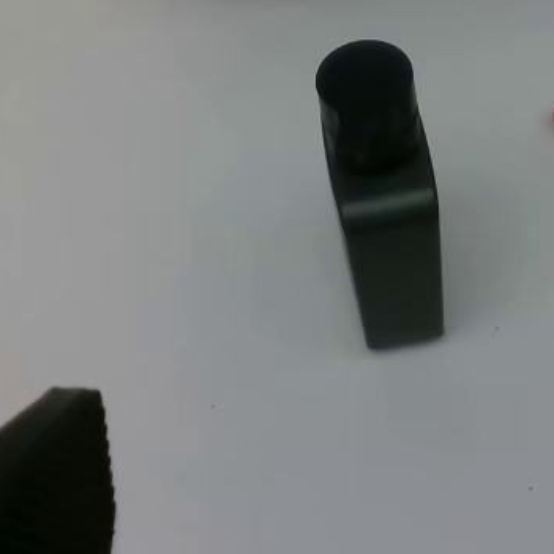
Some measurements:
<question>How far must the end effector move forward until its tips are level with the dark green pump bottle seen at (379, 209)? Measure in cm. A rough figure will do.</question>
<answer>~19 cm</answer>
